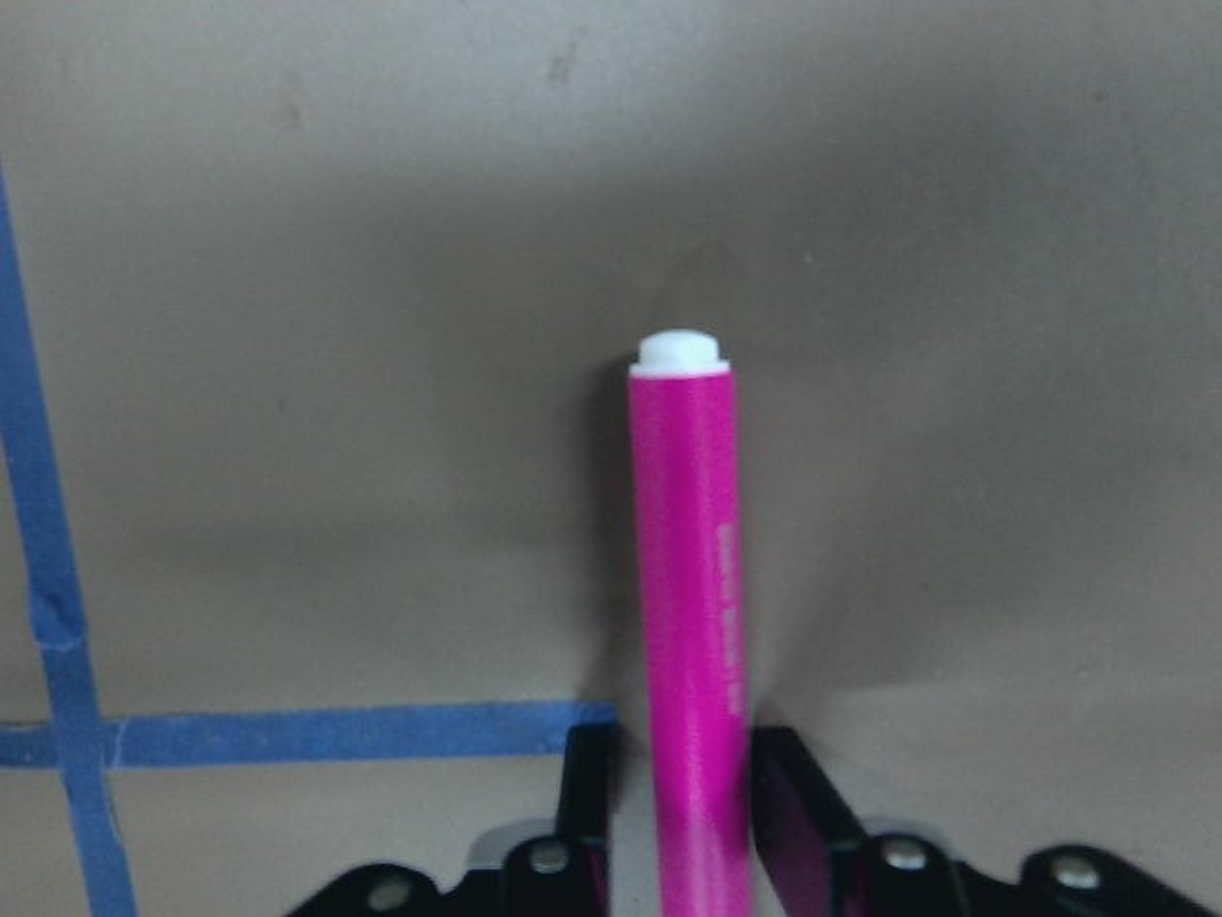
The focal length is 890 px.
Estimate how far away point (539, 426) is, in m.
0.151
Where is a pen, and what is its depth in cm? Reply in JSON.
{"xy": [680, 383], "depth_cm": 13.2}
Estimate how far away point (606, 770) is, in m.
0.141
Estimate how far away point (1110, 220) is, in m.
0.136
